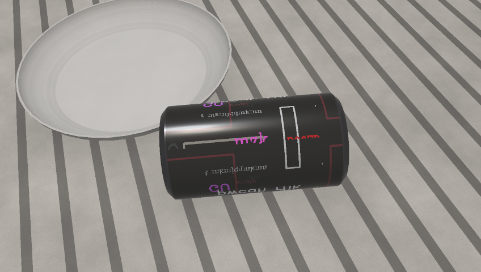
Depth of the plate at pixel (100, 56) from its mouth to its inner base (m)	0.02 m
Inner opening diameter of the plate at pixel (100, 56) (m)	0.19 m
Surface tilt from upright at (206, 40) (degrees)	56°
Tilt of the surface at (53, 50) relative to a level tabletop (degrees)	39°
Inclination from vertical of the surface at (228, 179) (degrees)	12°
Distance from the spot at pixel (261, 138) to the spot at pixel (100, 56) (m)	0.23 m
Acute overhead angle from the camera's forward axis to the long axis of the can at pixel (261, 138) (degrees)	90°
